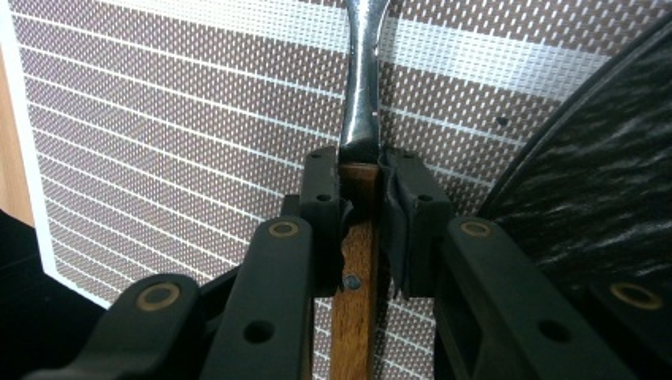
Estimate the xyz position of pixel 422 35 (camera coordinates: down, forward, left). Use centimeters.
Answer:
(-4.1, 9.0, -2.3)

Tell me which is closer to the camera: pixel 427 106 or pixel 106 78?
pixel 427 106

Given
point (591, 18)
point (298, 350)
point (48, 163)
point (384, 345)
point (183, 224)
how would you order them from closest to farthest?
point (298, 350) < point (591, 18) < point (384, 345) < point (183, 224) < point (48, 163)

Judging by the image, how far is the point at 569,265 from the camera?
7.8cm

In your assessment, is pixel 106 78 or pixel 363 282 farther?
pixel 106 78

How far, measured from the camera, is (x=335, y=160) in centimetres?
9.2

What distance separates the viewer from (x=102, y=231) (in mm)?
177

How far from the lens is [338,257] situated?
3.11 inches

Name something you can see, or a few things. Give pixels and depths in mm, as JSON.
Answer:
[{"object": "black plate", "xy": [587, 182], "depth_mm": 70}, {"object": "fork", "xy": [362, 103], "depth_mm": 90}]

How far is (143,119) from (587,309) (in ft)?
0.509

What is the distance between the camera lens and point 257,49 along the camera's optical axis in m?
0.110

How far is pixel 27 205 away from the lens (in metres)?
0.240

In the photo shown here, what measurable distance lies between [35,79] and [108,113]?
0.047 meters

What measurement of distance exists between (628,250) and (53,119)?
0.223 metres

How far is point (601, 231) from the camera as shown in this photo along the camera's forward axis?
74 millimetres

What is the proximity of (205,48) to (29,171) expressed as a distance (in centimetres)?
14.8

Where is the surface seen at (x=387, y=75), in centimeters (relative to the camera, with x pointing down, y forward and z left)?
(-3.2, 9.5, -1.4)

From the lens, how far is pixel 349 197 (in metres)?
0.095
